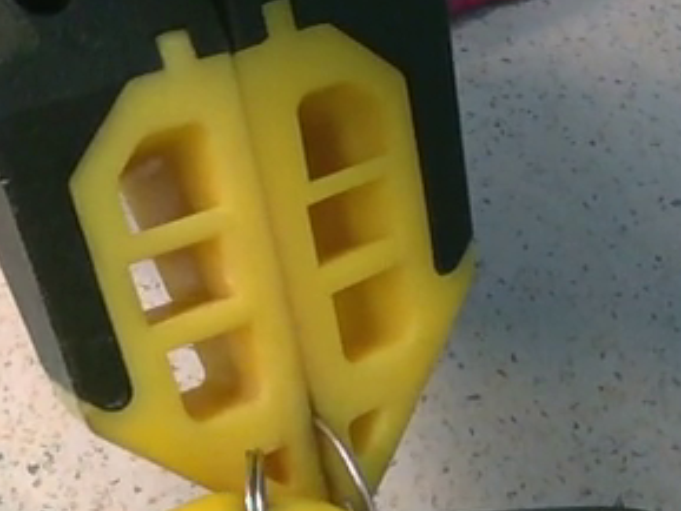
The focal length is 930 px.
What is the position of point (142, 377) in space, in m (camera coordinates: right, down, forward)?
(-0.021, 0.013, 0.097)

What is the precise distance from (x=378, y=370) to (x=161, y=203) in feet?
0.109

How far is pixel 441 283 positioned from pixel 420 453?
22.0 cm

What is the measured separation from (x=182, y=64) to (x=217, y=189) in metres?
0.013

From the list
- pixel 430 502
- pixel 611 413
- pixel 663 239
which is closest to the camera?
pixel 430 502

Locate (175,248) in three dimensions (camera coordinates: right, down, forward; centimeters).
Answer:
(-1.7, -0.1, 9.5)

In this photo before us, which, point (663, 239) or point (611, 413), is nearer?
point (611, 413)

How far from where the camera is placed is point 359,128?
4.20 inches

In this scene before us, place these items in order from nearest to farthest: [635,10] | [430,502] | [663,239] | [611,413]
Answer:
[430,502] → [611,413] → [663,239] → [635,10]

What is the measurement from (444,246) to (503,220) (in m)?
0.267

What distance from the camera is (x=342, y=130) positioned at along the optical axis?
108 mm

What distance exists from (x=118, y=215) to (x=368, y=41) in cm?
3.3

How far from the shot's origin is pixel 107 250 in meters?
0.092

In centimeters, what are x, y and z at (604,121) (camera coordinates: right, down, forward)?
(11.2, -5.8, 40.4)

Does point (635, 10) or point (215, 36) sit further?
point (635, 10)

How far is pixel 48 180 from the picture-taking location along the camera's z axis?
87mm

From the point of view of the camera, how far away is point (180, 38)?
0.091 metres

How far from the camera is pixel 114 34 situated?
0.088 metres

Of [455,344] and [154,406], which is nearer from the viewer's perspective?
[154,406]

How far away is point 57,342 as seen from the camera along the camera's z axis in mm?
92

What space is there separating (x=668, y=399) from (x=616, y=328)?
30 mm

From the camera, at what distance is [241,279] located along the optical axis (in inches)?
3.91

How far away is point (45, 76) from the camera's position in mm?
85
